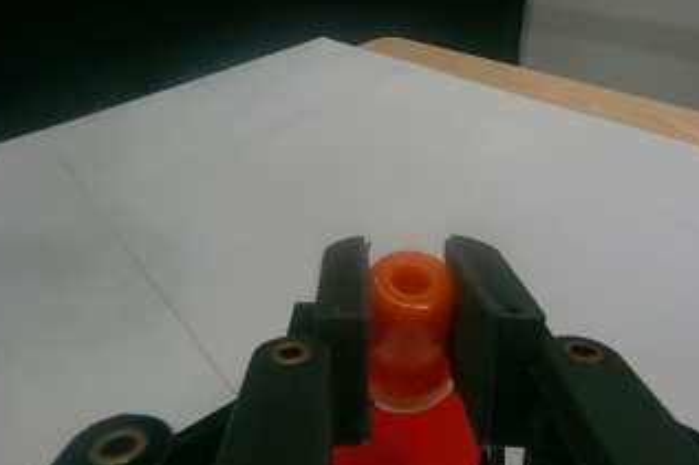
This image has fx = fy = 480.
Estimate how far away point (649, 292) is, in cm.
20.5
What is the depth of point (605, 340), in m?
0.187
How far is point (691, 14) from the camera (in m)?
1.267
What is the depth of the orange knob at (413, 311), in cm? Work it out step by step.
Actual span ≈ 3.2 cm
Endpoints: (413, 252), (413, 411)
Span in pixels = 411 − 252 = 159 px
Depth = focal length × actual span / span in pixels = 480 × 3.2 / 159 = 9.7 cm
